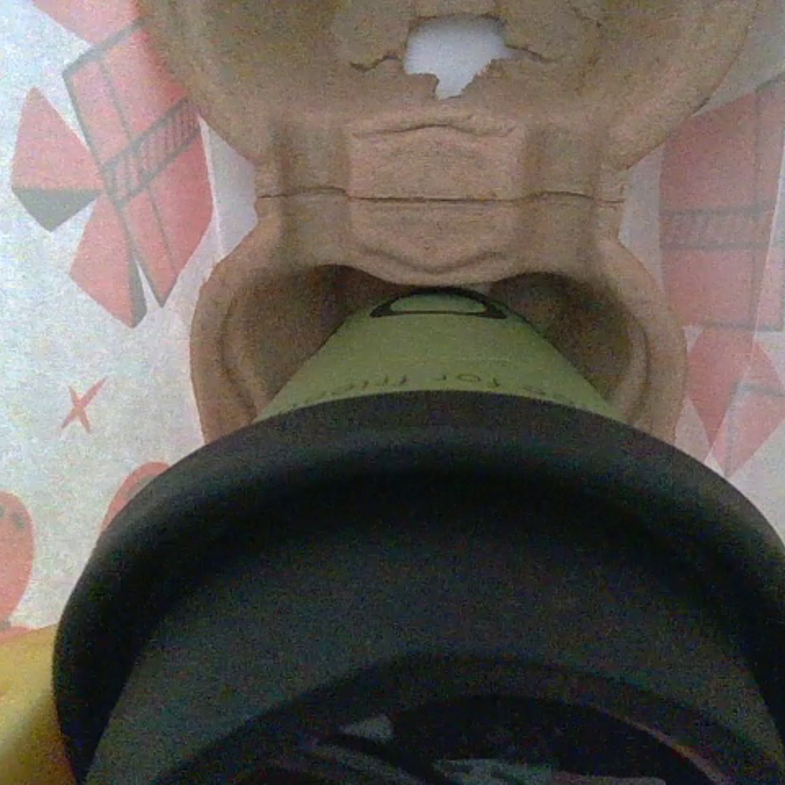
> Using the usual image convention with the origin at the top-left corner, which has a smaller row index: the pulp carrier at 440,164 or the takeout coffee at 424,350?
the pulp carrier
> Suppose the gripper picks items starting from the bottom of the frame and working up. Which of the pulp carrier at 440,164 or the takeout coffee at 424,350 does it pick second?
the pulp carrier
